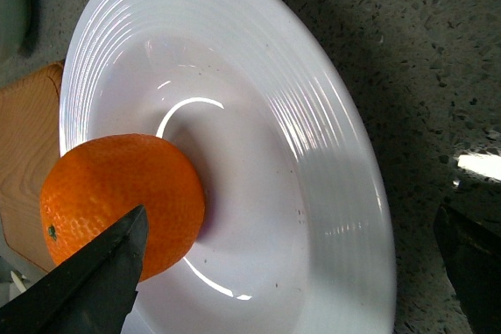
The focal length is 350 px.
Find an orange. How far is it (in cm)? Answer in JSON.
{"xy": [124, 194], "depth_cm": 14.4}
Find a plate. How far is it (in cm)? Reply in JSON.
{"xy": [316, 149], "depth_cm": 10.5}
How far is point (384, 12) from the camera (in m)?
0.115
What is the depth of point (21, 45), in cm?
36.3
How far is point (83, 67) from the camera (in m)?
0.196
